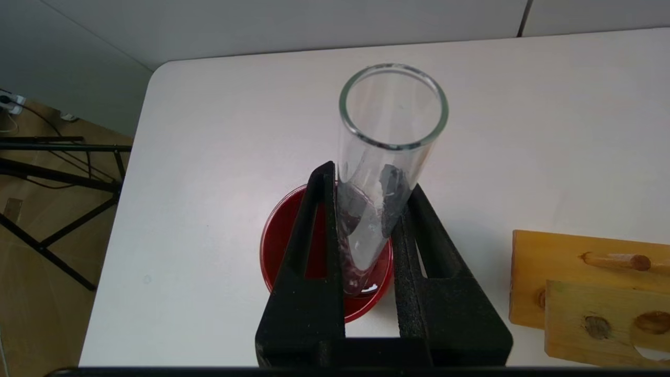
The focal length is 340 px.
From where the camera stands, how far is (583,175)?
242mm

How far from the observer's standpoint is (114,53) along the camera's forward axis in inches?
15.72

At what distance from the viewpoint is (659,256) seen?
208 mm

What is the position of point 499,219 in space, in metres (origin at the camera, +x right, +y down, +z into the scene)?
(0.127, 0.025, 0.254)

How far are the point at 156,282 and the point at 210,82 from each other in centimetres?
21.9

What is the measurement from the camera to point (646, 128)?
236mm

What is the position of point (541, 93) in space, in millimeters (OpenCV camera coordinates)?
(165, -73, 264)

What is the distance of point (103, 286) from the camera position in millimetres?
359

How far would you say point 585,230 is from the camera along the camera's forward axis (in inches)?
9.20

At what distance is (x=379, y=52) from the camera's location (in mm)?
316

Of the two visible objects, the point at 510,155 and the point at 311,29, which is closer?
the point at 510,155

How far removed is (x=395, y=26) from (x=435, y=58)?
1.78 inches

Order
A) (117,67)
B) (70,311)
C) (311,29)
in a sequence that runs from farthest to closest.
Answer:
1. (70,311)
2. (117,67)
3. (311,29)

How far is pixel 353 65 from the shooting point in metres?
0.323

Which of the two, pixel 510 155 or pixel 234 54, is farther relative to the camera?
pixel 234 54

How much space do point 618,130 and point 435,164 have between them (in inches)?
5.08

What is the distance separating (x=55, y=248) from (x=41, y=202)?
0.914ft

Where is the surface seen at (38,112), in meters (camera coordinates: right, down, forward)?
(-1.546, -0.386, 1.765)

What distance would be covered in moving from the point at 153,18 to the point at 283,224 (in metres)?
0.250

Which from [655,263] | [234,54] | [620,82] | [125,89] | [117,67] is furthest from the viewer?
[125,89]

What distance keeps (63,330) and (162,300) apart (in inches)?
58.86

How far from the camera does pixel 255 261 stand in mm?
309

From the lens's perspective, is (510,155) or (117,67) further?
(117,67)
